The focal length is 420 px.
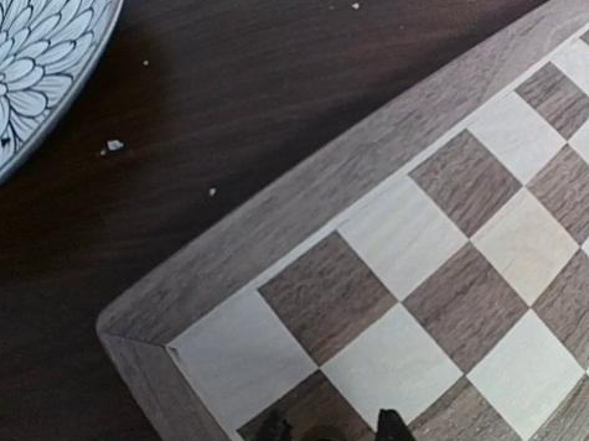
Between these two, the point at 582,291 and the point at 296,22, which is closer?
the point at 582,291

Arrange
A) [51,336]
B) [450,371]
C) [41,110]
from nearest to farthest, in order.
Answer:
[450,371]
[51,336]
[41,110]

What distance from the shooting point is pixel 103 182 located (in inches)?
6.66

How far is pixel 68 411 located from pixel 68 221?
7.9cm

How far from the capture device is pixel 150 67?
0.190 metres

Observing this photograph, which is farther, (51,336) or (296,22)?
(296,22)

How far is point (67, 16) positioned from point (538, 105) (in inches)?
9.69

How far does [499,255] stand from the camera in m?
0.121

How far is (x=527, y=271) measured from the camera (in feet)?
0.390

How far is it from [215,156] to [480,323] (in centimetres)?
11.9

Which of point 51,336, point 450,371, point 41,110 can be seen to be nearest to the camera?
point 450,371

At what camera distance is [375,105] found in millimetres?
173

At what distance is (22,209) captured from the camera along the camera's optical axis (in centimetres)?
16.8

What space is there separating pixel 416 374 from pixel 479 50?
0.130m

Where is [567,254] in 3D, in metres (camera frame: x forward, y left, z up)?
(0.119, -0.091, -0.012)

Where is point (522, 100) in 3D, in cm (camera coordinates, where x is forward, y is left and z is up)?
(14.2, -8.9, 4.7)

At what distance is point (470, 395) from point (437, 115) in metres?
0.096

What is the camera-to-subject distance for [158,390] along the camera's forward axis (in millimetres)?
115

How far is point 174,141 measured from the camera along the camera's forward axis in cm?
17.3

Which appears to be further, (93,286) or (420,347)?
(93,286)

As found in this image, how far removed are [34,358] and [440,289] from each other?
0.158 metres

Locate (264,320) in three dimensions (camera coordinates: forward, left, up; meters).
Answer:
(0.121, 0.009, -0.029)

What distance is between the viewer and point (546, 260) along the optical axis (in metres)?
0.119
